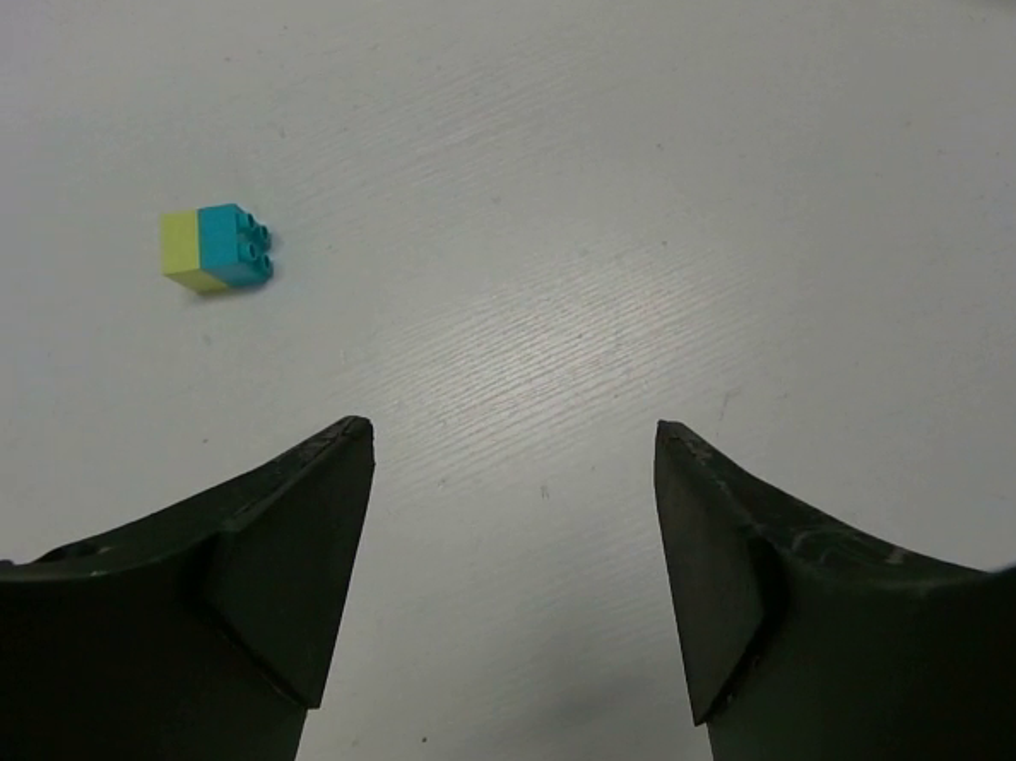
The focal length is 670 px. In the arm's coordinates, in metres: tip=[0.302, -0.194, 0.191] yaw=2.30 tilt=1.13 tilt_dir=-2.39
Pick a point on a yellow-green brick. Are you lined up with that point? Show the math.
Yellow-green brick: at (180, 252)
Going straight down, the gripper lands at: (538, 482)
Error right in the image: about -0.175 m
Error up in the image: about 0.107 m
Image right, in the arm's axes = (cos(yaw), sin(yaw)) = (cos(2.30), sin(2.30)) = (-0.666, 0.746)
Image up, in the arm's axes = (-sin(yaw), cos(yaw)) = (-0.746, -0.666)
Move = error right * image right + error up * image up = -0.175 * (-0.666, 0.746) + 0.107 * (-0.746, -0.666) = (0.037, -0.202) m
Target = tip + move = (0.302, -0.194) + (0.037, -0.202) = (0.339, -0.396) m
Length of the move = sqrt(0.037^2 + (-0.202)^2) = 0.205 m
Lined up (within 0.02 m)? 0.205 >= 0.02, so no
